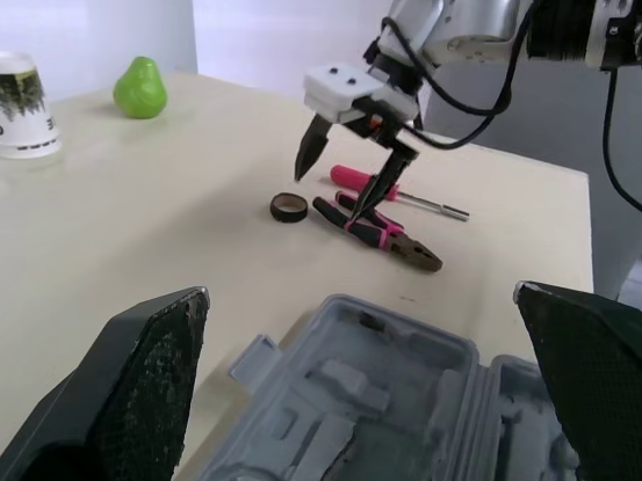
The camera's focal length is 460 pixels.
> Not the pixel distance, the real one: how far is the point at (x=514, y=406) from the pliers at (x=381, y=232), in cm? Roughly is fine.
about 21 cm
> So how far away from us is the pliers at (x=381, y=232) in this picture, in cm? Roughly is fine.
about 45 cm
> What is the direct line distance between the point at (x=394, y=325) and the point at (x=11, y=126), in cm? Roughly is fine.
about 53 cm
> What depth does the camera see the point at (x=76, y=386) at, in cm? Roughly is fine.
about 6 cm
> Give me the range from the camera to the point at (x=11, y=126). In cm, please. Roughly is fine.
about 56 cm
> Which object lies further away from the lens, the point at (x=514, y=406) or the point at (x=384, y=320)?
the point at (x=384, y=320)
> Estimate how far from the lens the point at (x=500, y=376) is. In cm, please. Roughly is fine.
about 31 cm
